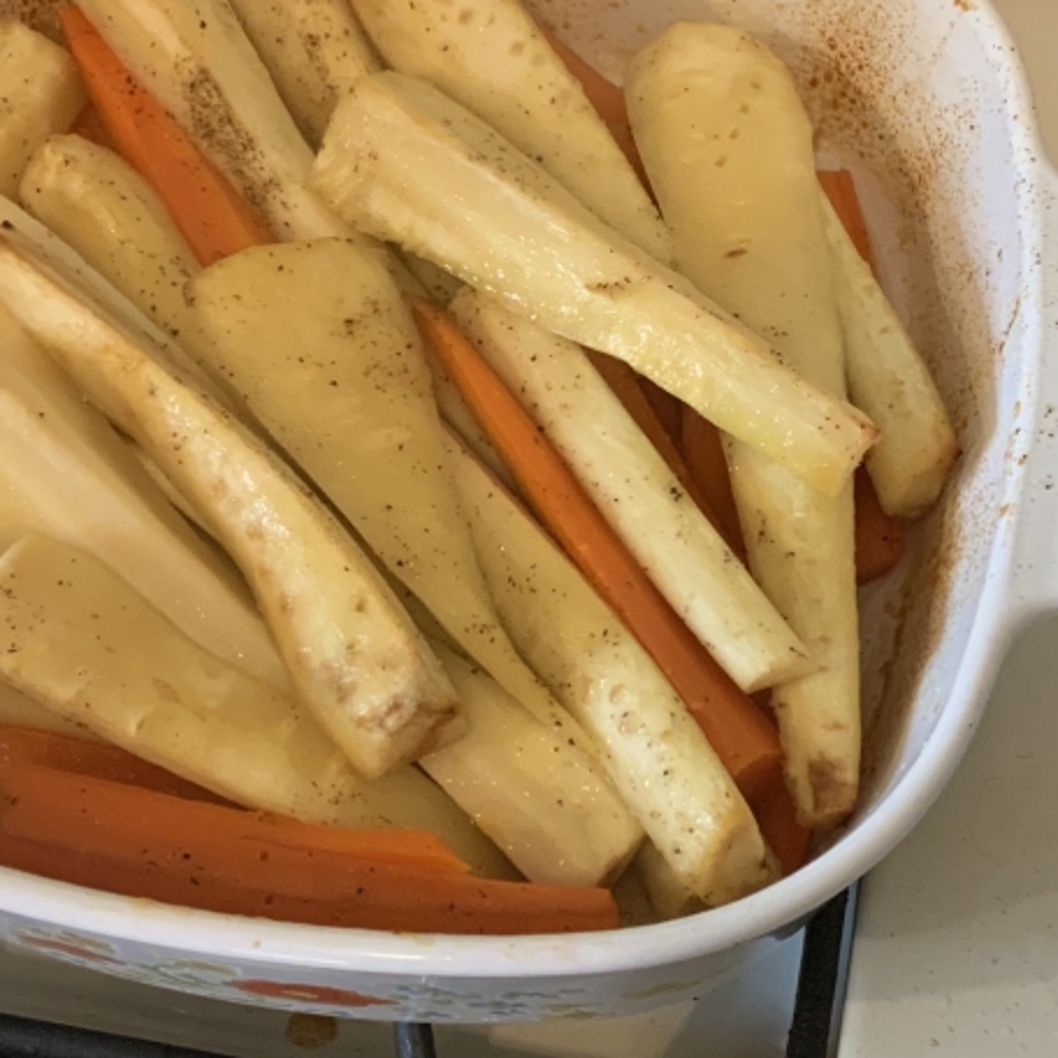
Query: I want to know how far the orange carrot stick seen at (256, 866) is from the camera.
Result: 34.0 cm
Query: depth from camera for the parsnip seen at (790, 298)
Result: 38.6 cm
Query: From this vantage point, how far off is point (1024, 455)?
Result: 34.7 cm
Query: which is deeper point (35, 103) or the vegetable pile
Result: point (35, 103)
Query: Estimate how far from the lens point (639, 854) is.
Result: 35.9 cm
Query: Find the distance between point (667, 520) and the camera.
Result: 36.7 cm
